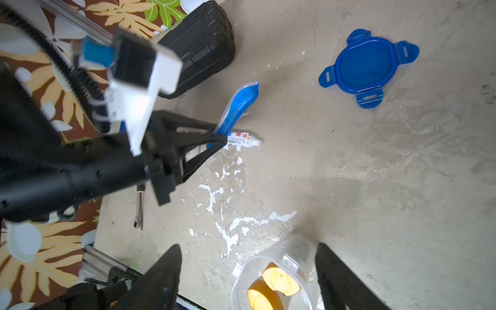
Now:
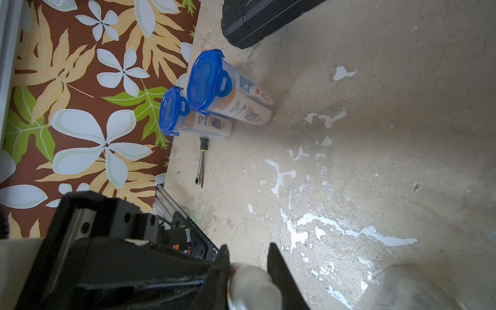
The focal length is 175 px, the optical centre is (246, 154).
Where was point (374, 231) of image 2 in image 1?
[275, 215]
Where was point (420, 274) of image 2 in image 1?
[302, 232]
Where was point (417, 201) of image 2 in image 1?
[292, 186]
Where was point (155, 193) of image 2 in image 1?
[82, 257]
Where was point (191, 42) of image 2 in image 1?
hidden
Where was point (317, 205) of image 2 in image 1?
[241, 209]
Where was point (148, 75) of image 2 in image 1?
[71, 127]
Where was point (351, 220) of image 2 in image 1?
[262, 212]
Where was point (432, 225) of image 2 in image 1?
[301, 199]
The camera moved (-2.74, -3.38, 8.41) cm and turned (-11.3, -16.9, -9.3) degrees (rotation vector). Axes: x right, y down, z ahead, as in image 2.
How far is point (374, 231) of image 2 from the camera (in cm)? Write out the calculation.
Match in image 1: (275, 215)
Lens distortion: small
With the camera's turn undone = (275, 215) rotated by (11.3, 16.9, 9.3) degrees = (321, 190)
Disparity in x = 321 - 374 = -53 px
Pixels from centre = 321 - 246 = 75 px
Depth = (focal length · move right - pixels from centre · move ahead) / disparity = (175 · (-2.74) - 75 · 8.41) / (-53) = (-479.5 - 630.75) / (-53) = -1110.25 / (-53) = 20.9 cm
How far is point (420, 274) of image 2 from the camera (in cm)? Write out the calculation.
Match in image 1: (302, 232)
Lens distortion: small, but non-square pixels can throw off triangulation
Depth ≈ 18.4 cm
